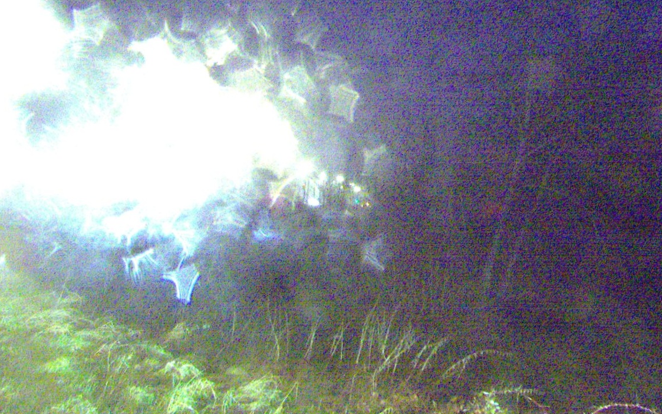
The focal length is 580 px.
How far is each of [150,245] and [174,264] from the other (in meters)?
2.23

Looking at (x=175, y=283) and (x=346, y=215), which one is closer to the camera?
(x=175, y=283)

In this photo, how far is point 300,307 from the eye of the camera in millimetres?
27065

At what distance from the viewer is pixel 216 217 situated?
30.9m

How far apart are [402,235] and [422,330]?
400 centimetres

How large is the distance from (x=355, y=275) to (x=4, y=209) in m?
17.0

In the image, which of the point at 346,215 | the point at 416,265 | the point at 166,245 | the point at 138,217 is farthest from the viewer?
the point at 346,215

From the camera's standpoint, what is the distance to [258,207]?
3221 centimetres

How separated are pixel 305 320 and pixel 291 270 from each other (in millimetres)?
8602

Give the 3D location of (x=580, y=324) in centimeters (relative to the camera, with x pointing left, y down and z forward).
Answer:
(-1225, 555, 2795)

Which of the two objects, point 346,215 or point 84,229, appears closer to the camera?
point 84,229

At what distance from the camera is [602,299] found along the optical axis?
27.6m

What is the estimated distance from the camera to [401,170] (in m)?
76.1

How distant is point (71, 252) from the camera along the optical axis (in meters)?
19.2

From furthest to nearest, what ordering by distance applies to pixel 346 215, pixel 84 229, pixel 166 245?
pixel 346 215
pixel 166 245
pixel 84 229

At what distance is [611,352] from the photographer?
925 inches

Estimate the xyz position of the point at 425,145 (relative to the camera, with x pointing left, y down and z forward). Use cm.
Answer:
(-1238, -769, 7540)

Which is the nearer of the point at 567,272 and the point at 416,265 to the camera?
the point at 416,265

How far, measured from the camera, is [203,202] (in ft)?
104

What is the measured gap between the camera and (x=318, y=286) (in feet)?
105

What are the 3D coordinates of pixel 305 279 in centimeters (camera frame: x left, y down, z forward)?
(144, 388, 3229)

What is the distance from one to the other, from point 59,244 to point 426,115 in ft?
204

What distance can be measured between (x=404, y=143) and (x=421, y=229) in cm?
5072
